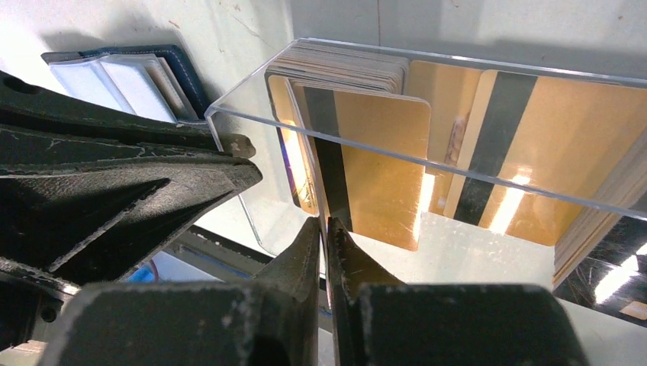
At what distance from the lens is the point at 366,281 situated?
0.08m

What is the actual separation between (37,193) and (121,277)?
0.04 m

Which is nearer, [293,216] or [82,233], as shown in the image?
[82,233]

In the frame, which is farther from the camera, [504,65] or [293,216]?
[293,216]

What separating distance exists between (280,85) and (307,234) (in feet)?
0.19

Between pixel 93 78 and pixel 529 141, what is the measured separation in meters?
0.27

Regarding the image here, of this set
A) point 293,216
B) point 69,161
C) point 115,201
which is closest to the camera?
point 69,161

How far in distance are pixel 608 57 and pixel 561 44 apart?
0.047 feet

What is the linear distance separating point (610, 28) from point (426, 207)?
107 mm

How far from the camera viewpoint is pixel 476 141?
0.14m

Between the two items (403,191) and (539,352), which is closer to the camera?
(539,352)

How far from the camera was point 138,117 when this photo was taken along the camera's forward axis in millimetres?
123

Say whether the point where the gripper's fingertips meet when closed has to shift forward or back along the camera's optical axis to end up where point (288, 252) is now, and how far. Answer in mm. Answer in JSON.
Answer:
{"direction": "back", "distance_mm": 50}

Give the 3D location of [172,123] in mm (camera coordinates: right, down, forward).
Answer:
(-60, -24, 128)

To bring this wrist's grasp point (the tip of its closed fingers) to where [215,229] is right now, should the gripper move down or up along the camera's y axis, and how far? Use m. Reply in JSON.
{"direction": "down", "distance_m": 0.034}

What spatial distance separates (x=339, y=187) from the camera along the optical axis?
14.5 cm

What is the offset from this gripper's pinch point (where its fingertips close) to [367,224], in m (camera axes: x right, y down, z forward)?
(0.021, 0.002, 0.010)

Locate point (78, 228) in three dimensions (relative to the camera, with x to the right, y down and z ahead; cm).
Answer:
(-8.9, 1.6, 11.7)

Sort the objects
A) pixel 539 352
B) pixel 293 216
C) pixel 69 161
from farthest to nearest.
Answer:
pixel 293 216 > pixel 69 161 > pixel 539 352

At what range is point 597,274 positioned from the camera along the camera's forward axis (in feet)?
0.41

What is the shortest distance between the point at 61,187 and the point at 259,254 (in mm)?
268

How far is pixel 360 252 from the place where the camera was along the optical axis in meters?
0.10

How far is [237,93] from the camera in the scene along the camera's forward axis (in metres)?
0.12

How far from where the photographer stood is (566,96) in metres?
0.11

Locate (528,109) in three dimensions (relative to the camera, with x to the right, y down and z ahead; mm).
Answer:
(75, -28, 120)

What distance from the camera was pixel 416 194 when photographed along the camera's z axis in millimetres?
137

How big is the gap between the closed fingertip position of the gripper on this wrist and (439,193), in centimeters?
6.3
